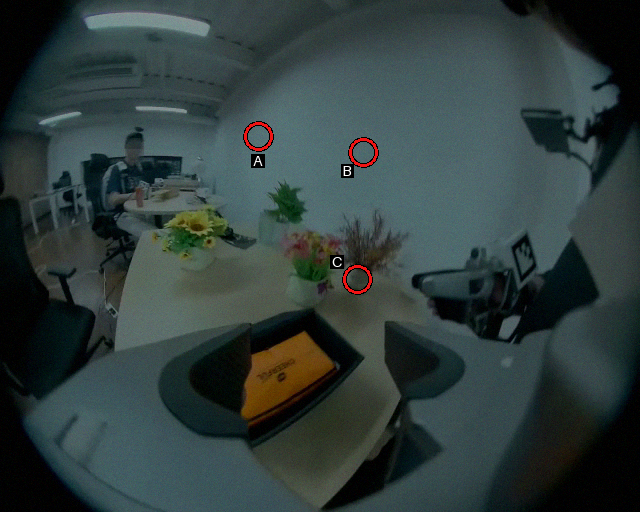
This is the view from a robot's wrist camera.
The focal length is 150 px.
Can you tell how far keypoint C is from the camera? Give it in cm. About 50.7 centimeters from the camera.
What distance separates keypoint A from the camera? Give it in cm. Looks like 151.7 centimeters.
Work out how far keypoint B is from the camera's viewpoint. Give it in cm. The camera is 77.9 centimeters from keypoint B.
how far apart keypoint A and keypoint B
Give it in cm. Looks like 152.1 centimeters.
